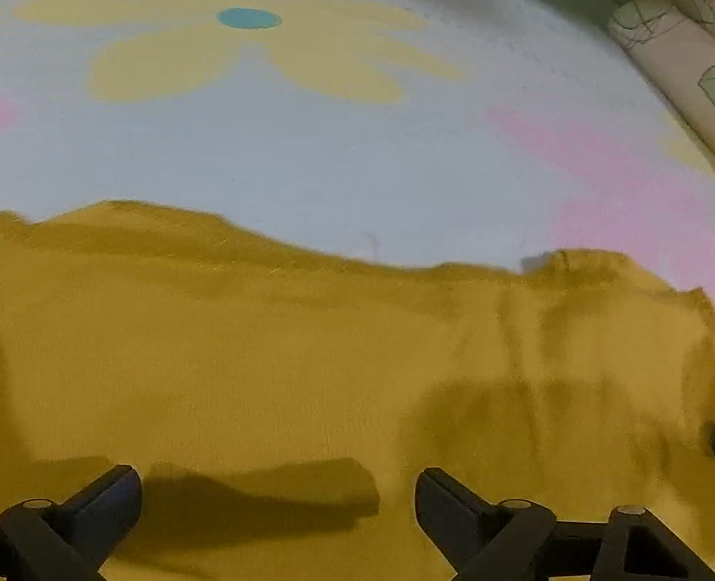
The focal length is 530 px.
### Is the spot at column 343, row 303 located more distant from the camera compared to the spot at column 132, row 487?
yes

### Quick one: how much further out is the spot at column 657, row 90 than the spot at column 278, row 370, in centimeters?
roughly 41.8 centimetres

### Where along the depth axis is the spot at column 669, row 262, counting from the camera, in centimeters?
roughly 34.5 centimetres

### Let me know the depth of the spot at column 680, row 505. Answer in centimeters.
roughly 20.9 centimetres

